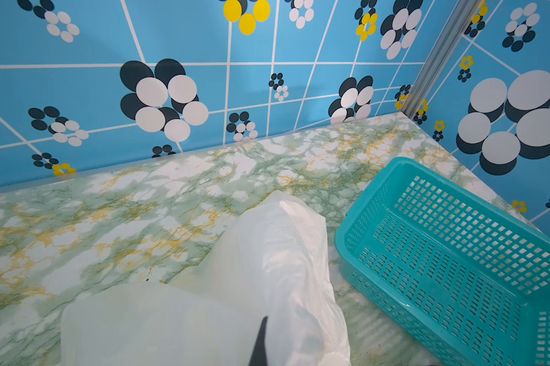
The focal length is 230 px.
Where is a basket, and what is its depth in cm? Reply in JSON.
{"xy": [487, 291], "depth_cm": 41.2}
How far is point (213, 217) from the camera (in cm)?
44.6
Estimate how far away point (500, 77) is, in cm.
56.1
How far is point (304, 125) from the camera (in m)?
0.671
